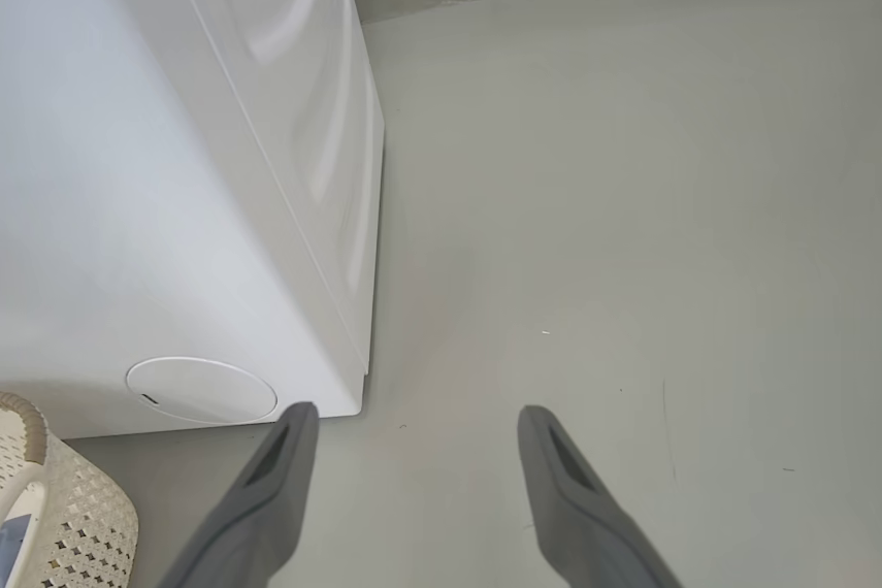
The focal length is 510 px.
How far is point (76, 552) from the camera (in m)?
0.33
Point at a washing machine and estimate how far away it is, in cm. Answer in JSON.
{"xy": [53, 192], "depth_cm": 21.8}
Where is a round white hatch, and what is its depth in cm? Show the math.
Pixel: (201, 390)
Opposite edges: (125, 381), (278, 400)
Size in the image = √((278 − 125)² + (400 − 381)²) = 154 px
Actual size ≈ 10.7 cm
Depth = focal length × actual size ÷ size in the image = 510 × 10.7 ÷ 154 = 35.4 cm
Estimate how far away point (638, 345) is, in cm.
40.6
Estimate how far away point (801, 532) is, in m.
0.31
